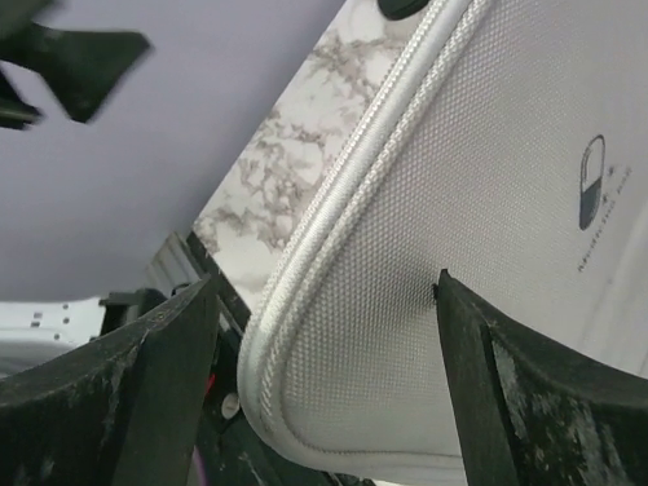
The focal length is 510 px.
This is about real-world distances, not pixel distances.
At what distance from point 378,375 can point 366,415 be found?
1.4 centimetres

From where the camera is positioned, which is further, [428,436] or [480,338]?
[428,436]

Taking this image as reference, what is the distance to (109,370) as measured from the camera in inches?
3.35

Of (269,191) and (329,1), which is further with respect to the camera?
(329,1)

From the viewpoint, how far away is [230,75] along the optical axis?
794 millimetres

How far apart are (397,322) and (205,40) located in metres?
0.717

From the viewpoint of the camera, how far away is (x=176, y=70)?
752mm

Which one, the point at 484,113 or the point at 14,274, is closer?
the point at 484,113

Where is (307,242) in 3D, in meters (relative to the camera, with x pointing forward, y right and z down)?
(0.123, -0.004, 0.000)

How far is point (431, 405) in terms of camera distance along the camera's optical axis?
0.168 metres

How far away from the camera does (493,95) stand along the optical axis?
0.469 feet

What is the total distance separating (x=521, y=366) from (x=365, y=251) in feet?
0.184

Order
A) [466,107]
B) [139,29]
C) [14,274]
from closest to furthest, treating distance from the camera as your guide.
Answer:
[466,107] → [139,29] → [14,274]

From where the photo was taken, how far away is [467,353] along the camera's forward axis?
0.111 m

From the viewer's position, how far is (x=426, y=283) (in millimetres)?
147

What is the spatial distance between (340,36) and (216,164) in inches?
11.38

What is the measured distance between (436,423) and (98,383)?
0.412ft

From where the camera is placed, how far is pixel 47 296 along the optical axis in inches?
31.99

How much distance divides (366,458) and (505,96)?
11.9cm

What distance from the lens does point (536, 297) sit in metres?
0.192

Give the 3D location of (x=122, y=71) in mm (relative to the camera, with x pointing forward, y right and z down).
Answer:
(337, -134, -114)

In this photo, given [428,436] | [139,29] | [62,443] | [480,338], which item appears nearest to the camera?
[62,443]

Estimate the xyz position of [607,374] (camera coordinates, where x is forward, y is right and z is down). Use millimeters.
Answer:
(75, 43, 20)
